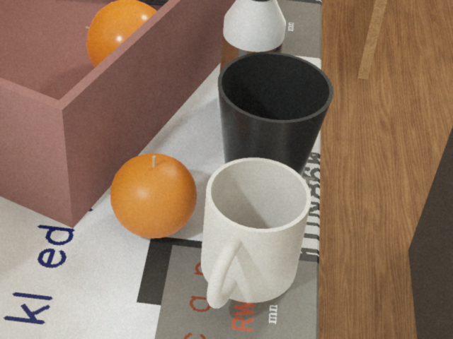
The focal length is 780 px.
The spot at pixel (293, 241): less than 27 centimetres from camera? -> no
what is distance of the cup seen at (275, 99) to the camera
(Unit: centimeters) Number only. -> 65.6
Depth to the mug seen at (250, 248), please. (Unit: centimeters) Number only. -> 53.0
Estimate the distance that separates the mug seen at (250, 248) and the cup seen at (275, 99). (Unit: centimeters) Number only. -> 17.2
How far is the spot at pixel (161, 3) from me, looking through this camera (centimeters)? Number only. -> 84.5
the camera and the spot at pixel (52, 41) more than 200 centimetres apart? -> no
In three-dimensional space, how far apart are the spot at pixel (196, 277) and the spot at pixel (34, 125) (centimeters)? Number only. -> 16.4
